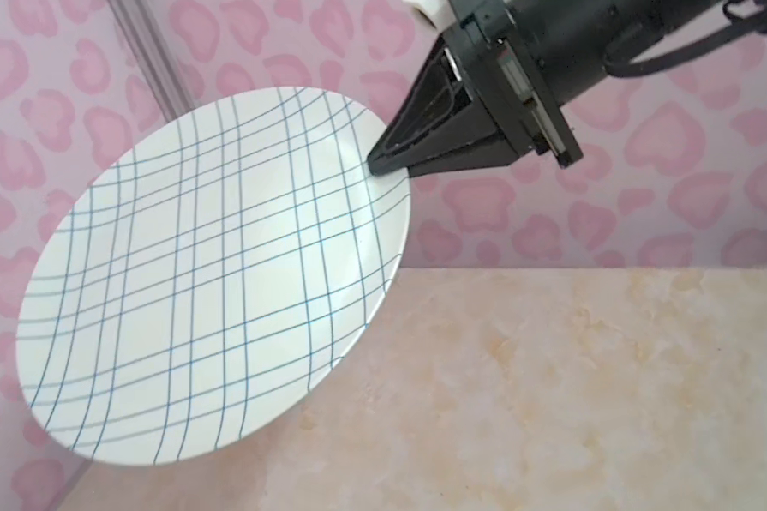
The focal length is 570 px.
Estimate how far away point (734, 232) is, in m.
0.61
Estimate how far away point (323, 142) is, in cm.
35.9
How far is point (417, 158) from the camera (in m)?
0.31
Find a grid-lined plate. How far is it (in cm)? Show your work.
Position in the image: (218, 262)
Edges: (38, 420), (370, 147)
Span in the image = sqrt((370 - 38)**2 + (420 - 147)**2) = 430 px
True span ~ 23.0 cm
Depth = focal length * true span / span in the image = 570 * 23.0 / 430 = 30.5 cm
